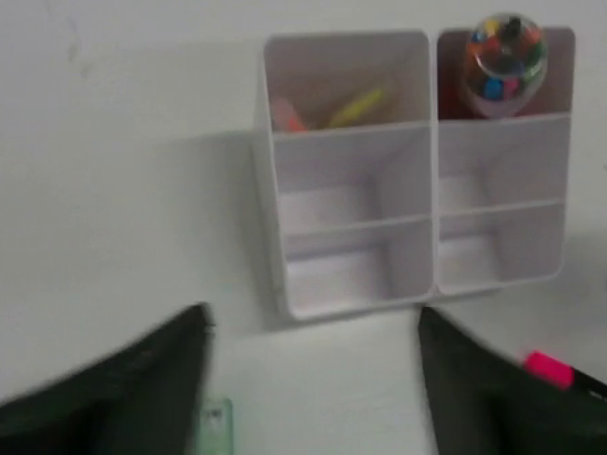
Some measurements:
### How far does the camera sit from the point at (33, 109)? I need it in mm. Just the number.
386

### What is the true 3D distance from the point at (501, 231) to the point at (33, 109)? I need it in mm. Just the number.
357

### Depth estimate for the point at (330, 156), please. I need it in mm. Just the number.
337

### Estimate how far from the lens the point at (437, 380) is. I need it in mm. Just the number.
122

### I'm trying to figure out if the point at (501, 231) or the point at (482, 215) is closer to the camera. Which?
point at (482, 215)

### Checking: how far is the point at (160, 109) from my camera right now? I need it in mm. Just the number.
401

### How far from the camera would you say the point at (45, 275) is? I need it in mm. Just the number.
363

